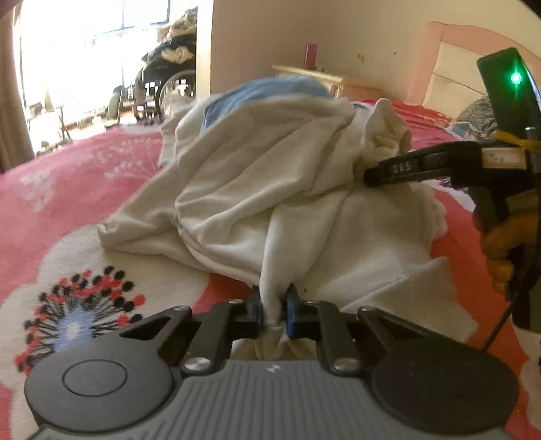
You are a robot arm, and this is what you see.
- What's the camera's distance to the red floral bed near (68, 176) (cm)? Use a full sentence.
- The red floral bed near (68, 176) lies at roughly 31.1 cm from the camera.
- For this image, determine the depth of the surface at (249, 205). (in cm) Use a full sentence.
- In camera coordinates, the surface at (249, 205) has a depth of 17.5 cm.
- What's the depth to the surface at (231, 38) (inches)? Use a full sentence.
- The estimated depth of the surface at (231, 38) from the camera is 46.7 in.
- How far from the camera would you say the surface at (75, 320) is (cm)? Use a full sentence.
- The range from the camera to the surface at (75, 320) is 15.1 cm.
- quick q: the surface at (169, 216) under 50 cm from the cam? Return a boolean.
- True
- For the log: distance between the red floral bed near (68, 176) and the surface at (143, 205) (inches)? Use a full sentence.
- Measured in 3D, the distance from the red floral bed near (68, 176) to the surface at (143, 205) is 10.1 in.
